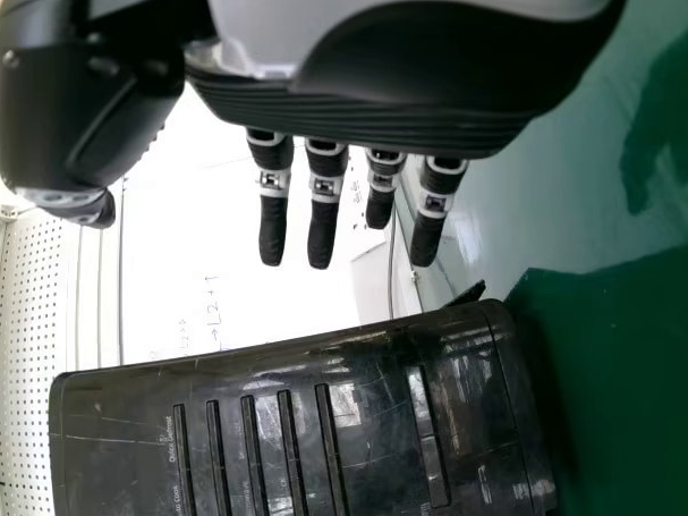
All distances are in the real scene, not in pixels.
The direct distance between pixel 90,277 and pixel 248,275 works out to 36.0 cm.
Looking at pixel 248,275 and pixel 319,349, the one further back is pixel 248,275.
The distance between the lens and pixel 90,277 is 79.2 cm.
